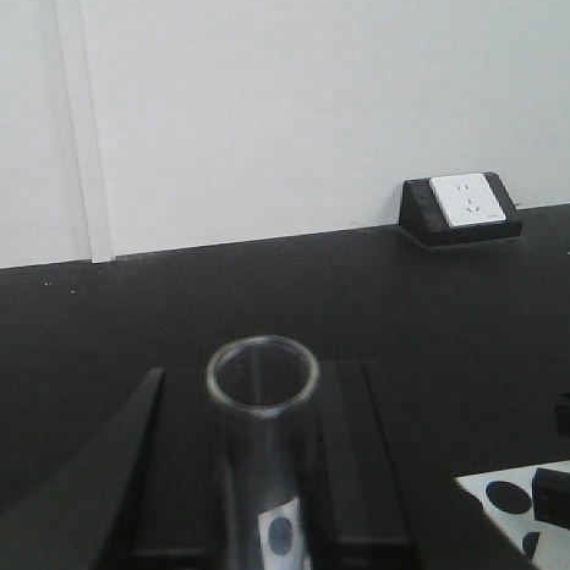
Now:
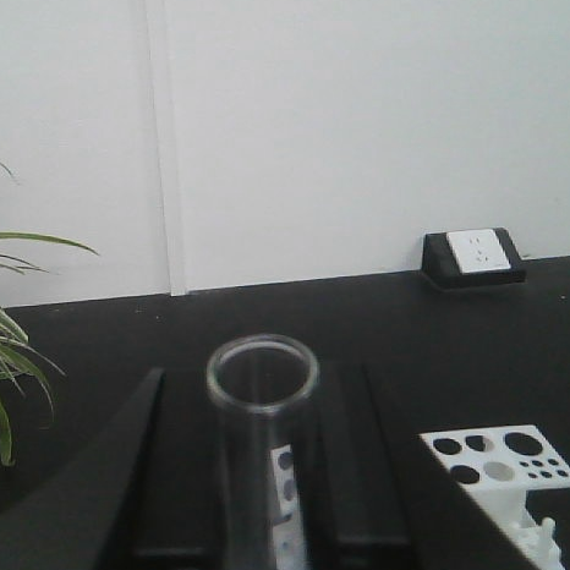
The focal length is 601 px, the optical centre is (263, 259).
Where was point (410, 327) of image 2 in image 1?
[395, 296]
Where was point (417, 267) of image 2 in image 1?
[394, 220]
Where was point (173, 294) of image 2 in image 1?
[94, 260]
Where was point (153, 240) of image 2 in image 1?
[64, 192]
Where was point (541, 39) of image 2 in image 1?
out of view
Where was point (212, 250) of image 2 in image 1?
[143, 204]
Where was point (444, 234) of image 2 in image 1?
[427, 180]
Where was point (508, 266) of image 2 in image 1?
[502, 217]
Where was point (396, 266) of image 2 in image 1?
[370, 219]
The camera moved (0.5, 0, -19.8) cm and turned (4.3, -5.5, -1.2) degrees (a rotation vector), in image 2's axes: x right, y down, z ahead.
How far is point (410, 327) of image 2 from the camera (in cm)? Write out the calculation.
Match in image 1: (395, 296)
Lens distortion: small
With the camera's turn undone = (395, 296) rotated by (-4.3, 5.5, 1.2) degrees = (457, 347)
Disparity in x = 457 - 410 = 47 px
Pixels from centre = 457 - 263 = 194 px
Depth = (focal length * move right - pixels from centre * move ahead) / disparity = (601 * 0.5 - 194 * (-19.8)) / 47 = (300.5 - (-3841.2)) / 47 = 4141.7 / 47 = 88.1 cm
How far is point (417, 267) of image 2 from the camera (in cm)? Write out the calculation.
Match in image 1: (394, 220)
Lens distortion: small
With the camera's turn undone = (394, 220) rotated by (-4.3, 5.5, 1.2) degrees = (456, 268)
Disparity in x = 456 - 417 = 39 px
Pixels from centre = 456 - 263 = 193 px
Depth = (focal length * move right - pixels from centre * move ahead) / disparity = (601 * 0.5 - 193 * (-19.8)) / 39 = (300.5 - (-3821.4)) / 39 = 4121.9 / 39 = 105.7 cm
